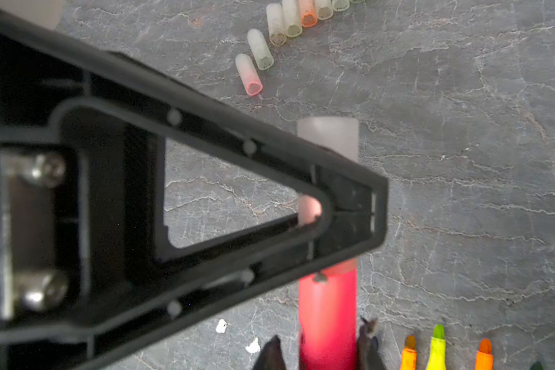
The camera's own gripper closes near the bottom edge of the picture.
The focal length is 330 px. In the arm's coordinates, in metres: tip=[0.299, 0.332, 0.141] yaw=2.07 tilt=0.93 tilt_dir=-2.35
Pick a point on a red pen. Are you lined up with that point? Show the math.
Red pen: pixel (328, 347)
Where the gripper would land, going straight down: (310, 360)
Offset right in the picture: about 0.010 m
Offset up in the picture: about 0.004 m
Picture right, in the arm's axes = (cos(yaw), sin(yaw)) = (cos(2.07), sin(2.07)) = (-0.479, 0.878)
Picture up, in the arm's axes = (-sin(yaw), cos(yaw)) = (-0.878, -0.479)
Move = offset right * picture right + offset up * picture up = 0.010 * (-0.479, 0.878) + 0.004 * (-0.878, -0.479) = (-0.008, 0.007) m
Target = tip + move = (0.299, 0.332) + (-0.008, 0.007) = (0.291, 0.339) m
Length of the move = sqrt((-0.008)^2 + 0.007^2) = 0.011 m
Lined up (within 0.02 m)? 0.011 < 0.02, so yes
